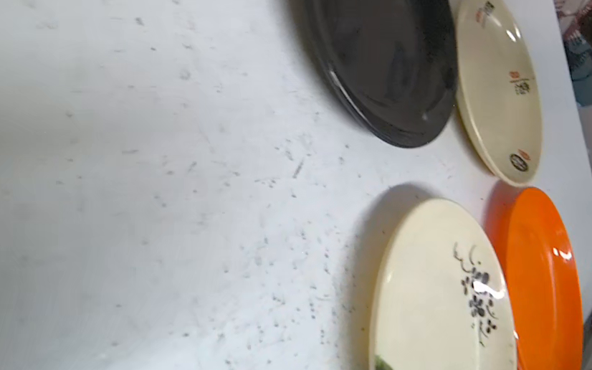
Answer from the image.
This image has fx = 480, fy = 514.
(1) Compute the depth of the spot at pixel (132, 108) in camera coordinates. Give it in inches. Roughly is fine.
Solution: Around 7 in.
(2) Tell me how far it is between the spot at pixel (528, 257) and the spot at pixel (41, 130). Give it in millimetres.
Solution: The distance is about 362 mm.
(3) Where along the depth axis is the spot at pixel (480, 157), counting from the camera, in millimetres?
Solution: Somewhere near 367 mm.
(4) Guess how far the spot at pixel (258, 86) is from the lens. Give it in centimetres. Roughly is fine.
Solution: Looks like 21 cm.
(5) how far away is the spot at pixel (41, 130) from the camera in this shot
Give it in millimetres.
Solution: Its depth is about 148 mm.
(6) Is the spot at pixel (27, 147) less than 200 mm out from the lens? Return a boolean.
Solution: True
